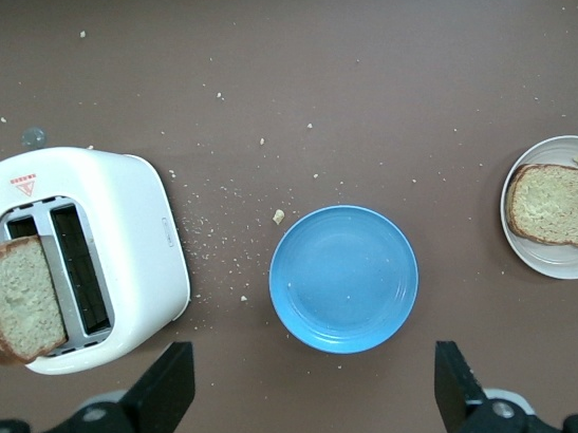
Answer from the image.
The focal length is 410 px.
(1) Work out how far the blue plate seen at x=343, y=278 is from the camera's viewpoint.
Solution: 56.2 centimeters
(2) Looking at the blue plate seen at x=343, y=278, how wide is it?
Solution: 19.8 centimeters
